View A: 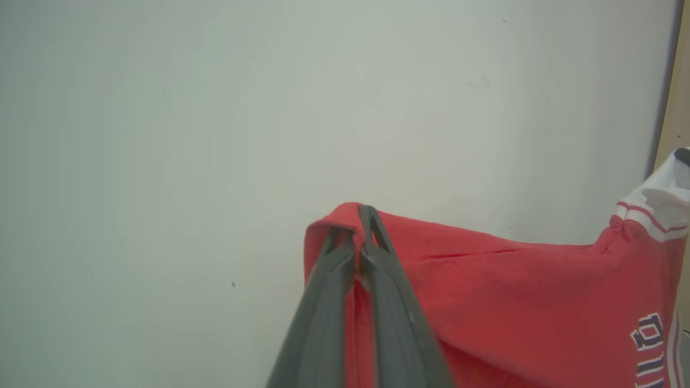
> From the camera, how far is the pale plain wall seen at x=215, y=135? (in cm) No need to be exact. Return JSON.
{"answer_cm": 31}
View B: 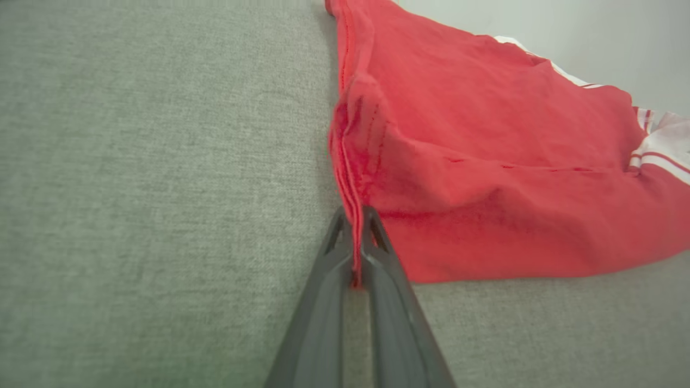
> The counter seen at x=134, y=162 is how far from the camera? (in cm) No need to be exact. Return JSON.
{"answer_cm": 10}
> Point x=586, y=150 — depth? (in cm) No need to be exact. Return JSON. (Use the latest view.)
{"answer_cm": 19}
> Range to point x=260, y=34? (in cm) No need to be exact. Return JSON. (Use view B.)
{"answer_cm": 17}
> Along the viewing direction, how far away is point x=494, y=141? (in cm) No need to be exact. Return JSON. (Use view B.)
{"answer_cm": 17}
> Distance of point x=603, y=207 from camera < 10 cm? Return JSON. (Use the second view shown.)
{"answer": false}
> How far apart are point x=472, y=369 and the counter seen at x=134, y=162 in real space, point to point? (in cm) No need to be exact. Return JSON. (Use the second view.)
{"answer_cm": 15}
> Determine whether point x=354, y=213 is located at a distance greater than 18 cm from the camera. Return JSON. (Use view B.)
{"answer": false}
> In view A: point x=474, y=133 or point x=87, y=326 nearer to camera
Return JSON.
{"answer": "point x=87, y=326"}
